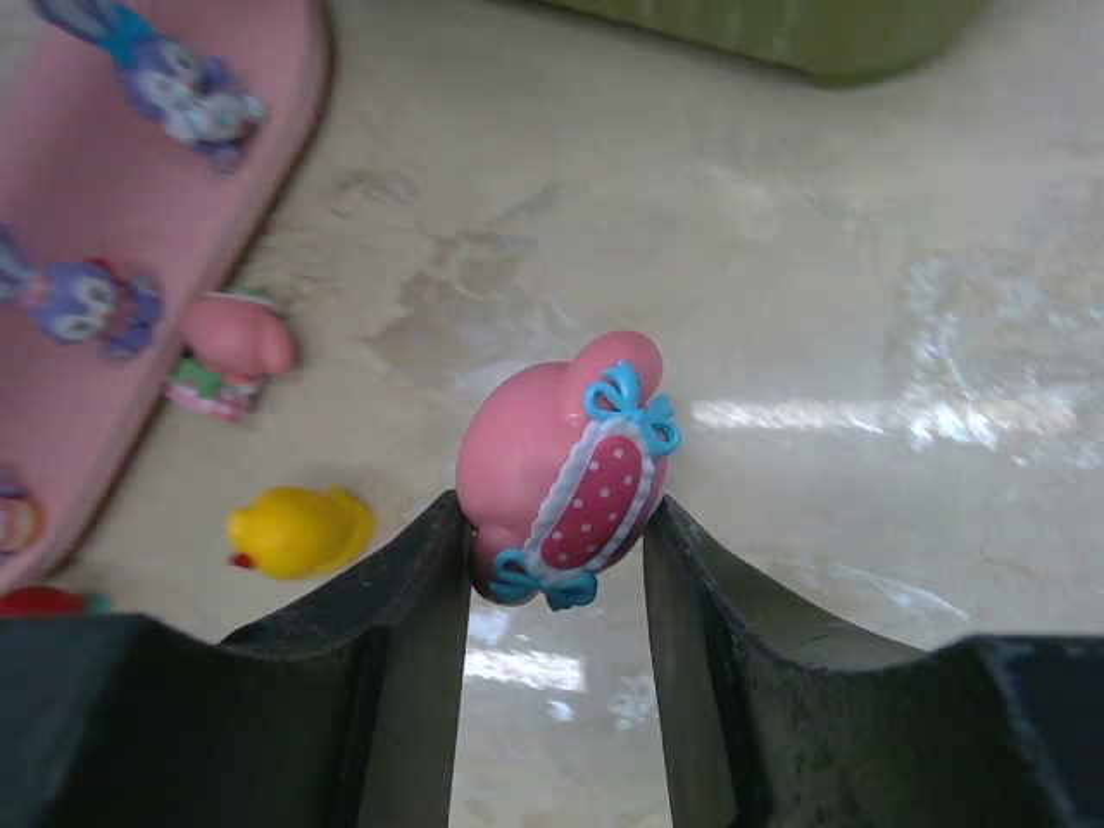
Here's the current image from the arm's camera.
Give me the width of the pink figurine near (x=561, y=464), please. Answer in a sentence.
The pink figurine near (x=561, y=464) is approximately 3.9 cm in width.

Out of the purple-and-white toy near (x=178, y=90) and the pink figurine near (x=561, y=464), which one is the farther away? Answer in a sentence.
Measured from the camera, the farther of the purple-and-white toy near (x=178, y=90) and the pink figurine near (x=561, y=464) is the purple-and-white toy.

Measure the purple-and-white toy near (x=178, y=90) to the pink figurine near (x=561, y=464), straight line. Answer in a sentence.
The distance of the purple-and-white toy near (x=178, y=90) from the pink figurine near (x=561, y=464) is about 28.0 cm.

